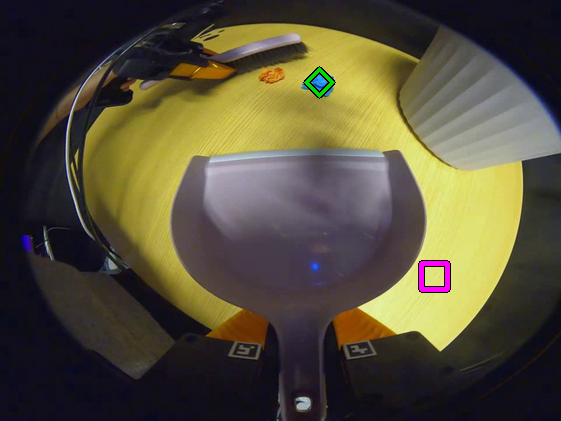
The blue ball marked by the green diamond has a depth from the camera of 203 mm.
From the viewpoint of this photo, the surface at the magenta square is 182 mm away.
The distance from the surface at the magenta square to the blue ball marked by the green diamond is 358 mm.
